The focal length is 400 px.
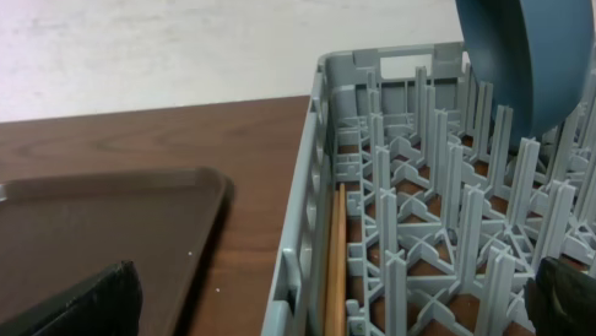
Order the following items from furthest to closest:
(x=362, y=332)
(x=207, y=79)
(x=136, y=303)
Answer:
1. (x=207, y=79)
2. (x=362, y=332)
3. (x=136, y=303)

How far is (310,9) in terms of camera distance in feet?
1.741

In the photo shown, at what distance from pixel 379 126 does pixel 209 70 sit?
349 millimetres

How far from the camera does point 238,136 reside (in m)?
0.525

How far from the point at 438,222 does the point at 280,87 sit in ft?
1.156

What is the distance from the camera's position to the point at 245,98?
2.013 ft

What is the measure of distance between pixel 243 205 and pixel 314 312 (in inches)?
7.36

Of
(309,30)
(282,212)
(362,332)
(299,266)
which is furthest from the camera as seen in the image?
(309,30)

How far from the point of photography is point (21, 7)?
1.871 ft

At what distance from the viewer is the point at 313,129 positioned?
1.003 feet

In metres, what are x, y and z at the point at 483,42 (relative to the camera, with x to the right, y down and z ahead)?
(0.179, -0.121, 0.364)

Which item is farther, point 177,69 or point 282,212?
point 177,69

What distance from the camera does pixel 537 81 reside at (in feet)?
0.770

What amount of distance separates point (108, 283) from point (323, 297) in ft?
0.655

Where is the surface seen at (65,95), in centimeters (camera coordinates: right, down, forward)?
(-35.9, -11.4, 63.9)

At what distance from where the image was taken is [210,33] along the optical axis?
1.846 ft

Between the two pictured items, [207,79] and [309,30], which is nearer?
[309,30]

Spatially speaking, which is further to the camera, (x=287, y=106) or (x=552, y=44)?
(x=287, y=106)

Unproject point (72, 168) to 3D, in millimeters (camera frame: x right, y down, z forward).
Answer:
(-278, 0, 514)

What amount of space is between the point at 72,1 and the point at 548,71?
1.943 feet

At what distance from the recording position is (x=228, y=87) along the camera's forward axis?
0.606 m

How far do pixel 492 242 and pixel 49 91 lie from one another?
65.7cm

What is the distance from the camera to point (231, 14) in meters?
0.545
